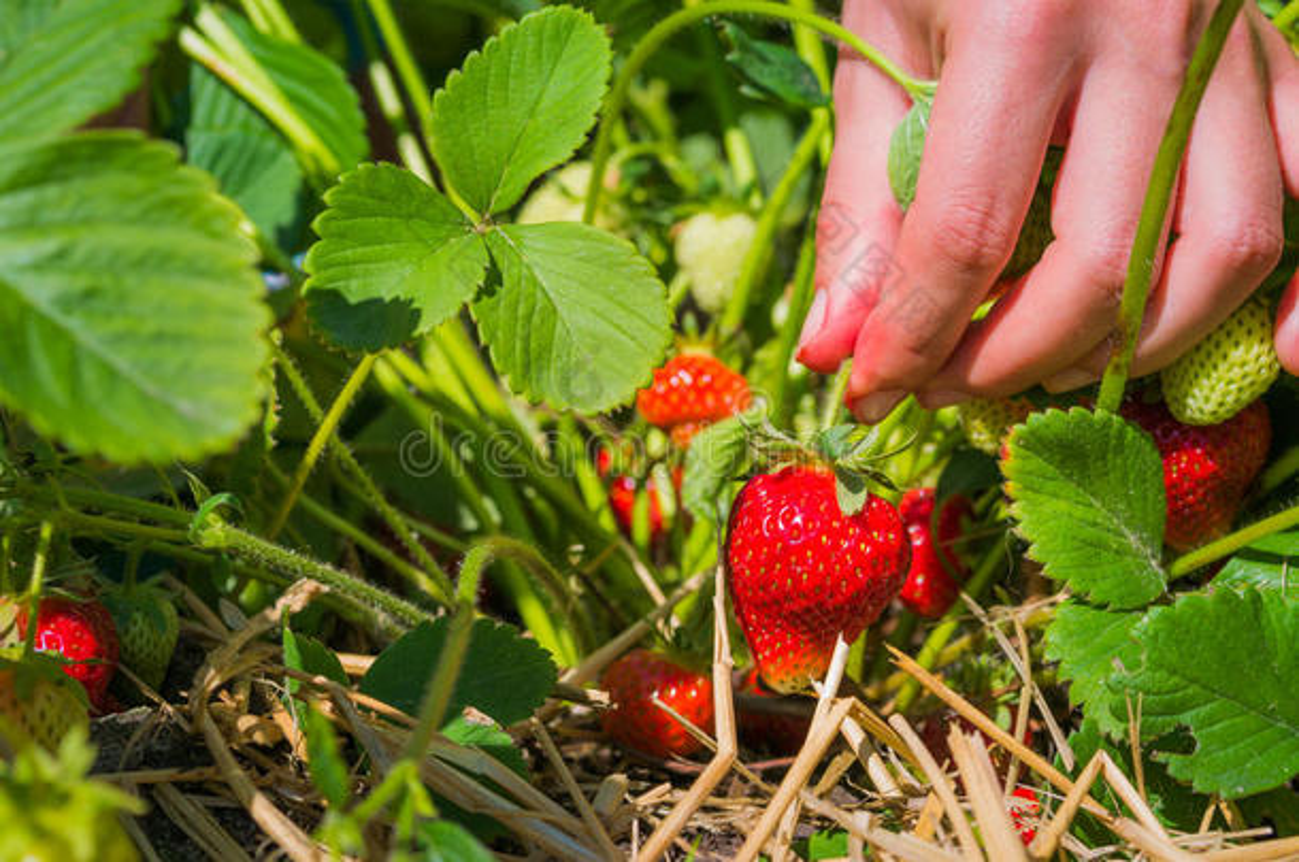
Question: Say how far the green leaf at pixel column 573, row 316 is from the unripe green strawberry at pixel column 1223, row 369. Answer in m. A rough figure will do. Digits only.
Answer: 0.11

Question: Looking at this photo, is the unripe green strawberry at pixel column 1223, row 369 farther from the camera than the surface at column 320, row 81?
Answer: No

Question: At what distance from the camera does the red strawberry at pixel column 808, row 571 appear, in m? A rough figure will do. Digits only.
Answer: 0.29

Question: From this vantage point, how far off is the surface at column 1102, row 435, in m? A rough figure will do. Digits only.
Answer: 0.28

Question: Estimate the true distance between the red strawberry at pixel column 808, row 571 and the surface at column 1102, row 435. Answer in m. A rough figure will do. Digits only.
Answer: 0.05

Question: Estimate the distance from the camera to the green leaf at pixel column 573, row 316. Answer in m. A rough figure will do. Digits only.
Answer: 0.29

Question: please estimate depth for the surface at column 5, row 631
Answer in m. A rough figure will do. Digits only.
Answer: 0.26

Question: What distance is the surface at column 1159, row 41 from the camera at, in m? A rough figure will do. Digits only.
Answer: 0.26

